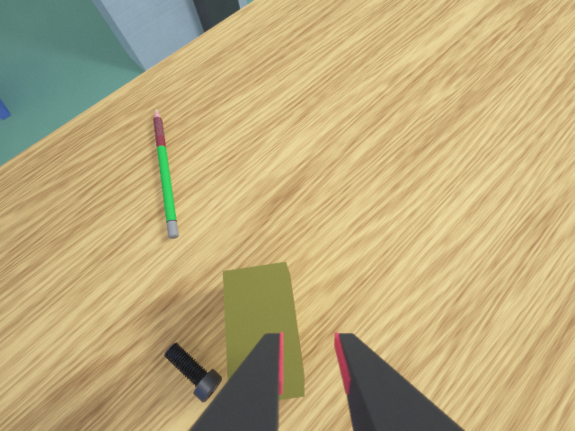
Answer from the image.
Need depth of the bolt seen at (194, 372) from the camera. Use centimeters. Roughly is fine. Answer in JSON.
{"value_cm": 18}
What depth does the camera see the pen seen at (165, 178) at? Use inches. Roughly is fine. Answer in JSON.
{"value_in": 10}
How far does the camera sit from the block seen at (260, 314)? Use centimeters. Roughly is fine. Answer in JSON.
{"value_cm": 15}
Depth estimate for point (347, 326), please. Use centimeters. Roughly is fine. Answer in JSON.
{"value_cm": 20}
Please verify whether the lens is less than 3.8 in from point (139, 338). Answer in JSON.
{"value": false}
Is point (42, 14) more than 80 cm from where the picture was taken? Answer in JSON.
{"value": true}
